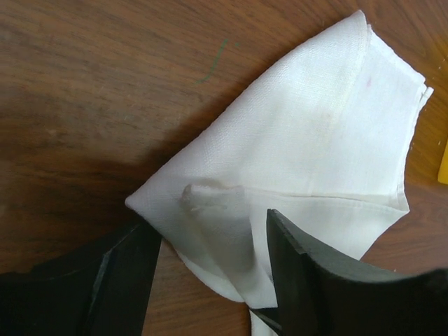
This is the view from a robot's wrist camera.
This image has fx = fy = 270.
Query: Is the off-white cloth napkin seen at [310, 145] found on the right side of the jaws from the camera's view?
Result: Yep
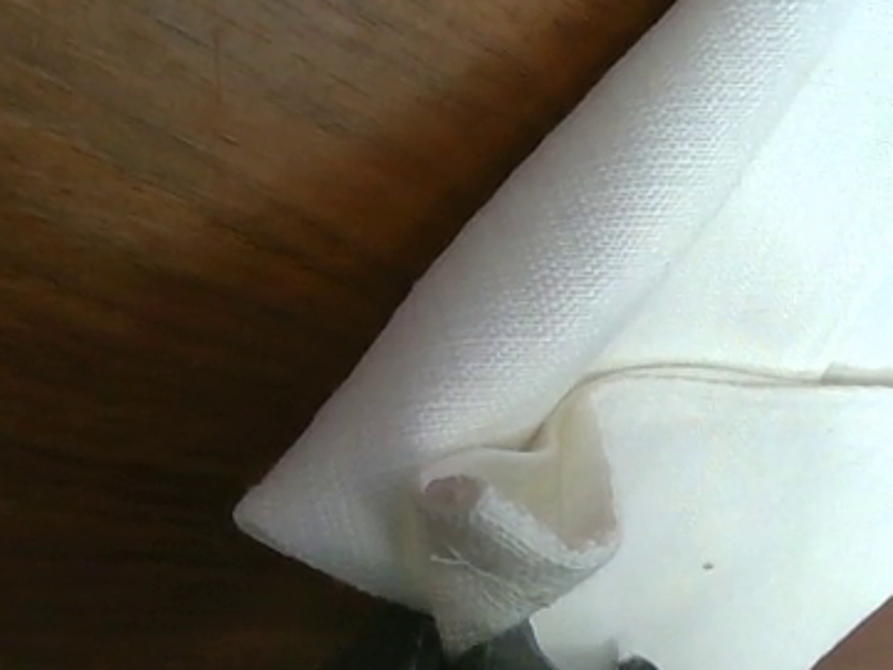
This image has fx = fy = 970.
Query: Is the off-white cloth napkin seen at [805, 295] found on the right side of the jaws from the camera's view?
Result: Yep
